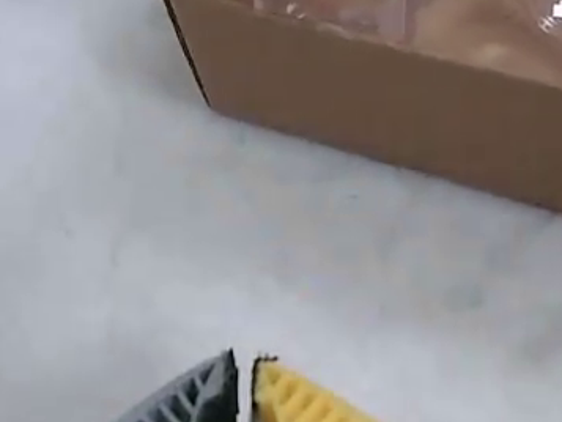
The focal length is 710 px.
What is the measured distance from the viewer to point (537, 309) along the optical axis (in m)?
0.161

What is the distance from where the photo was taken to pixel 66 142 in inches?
7.59

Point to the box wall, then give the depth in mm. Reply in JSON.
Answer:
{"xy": [488, 136], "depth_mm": 144}

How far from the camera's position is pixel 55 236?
0.182m

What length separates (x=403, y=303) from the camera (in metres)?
0.165

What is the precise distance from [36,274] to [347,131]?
0.085 meters

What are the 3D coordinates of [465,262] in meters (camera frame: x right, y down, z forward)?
(0.044, 0.012, 0.167)

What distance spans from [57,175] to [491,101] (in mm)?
114

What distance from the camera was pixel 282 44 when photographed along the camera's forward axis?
0.465 ft

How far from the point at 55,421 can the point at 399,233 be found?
0.301ft

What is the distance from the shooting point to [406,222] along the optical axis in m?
0.173

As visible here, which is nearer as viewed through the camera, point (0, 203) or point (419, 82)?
point (419, 82)

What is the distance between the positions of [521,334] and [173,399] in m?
0.084

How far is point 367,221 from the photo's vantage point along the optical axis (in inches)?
6.87

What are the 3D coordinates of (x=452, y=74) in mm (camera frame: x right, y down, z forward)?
(31, -24, 129)

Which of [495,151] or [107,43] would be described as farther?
[107,43]

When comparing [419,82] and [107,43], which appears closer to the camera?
[419,82]

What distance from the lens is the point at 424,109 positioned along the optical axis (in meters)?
0.144
